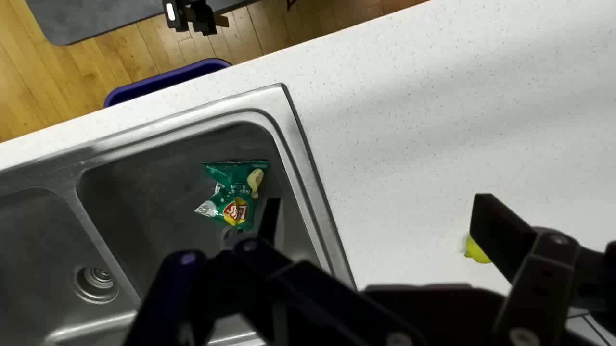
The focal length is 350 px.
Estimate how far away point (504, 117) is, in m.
0.531
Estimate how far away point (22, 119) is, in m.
1.447
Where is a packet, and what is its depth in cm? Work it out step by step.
Pixel: (236, 192)
Edge pixels: (220, 221), (236, 161)
Size in the image = sqrt((236 - 220)**2 + (221 - 161)**2) = 62 px
Actual size ~ 11.7 cm
Distance from the camera = focal length * actual size / size in the image = 350 * 11.7 / 62 = 66.0 cm
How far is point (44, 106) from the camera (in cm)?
142.3
